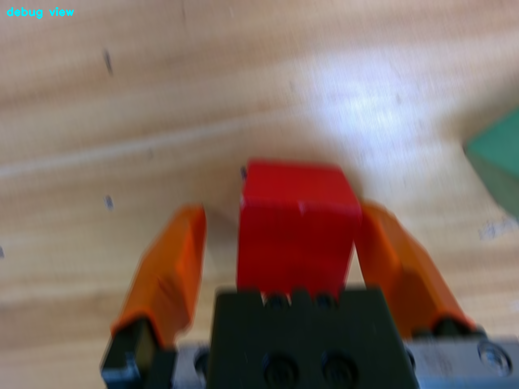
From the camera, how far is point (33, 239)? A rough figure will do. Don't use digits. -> One hundred sixty-two millimetres
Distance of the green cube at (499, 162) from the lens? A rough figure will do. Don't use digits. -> One hundred thirteen millimetres
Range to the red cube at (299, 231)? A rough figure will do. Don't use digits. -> One hundred ten millimetres
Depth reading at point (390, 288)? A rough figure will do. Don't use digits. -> One hundred six millimetres
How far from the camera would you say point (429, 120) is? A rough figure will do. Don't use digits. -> One hundred twenty-nine millimetres
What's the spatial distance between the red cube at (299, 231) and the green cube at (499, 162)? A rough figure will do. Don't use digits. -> Seventy-six millimetres
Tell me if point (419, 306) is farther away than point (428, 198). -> No
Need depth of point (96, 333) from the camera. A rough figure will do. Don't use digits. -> One hundred ninety-one millimetres
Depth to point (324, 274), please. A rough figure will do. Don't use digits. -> One hundred eighteen millimetres
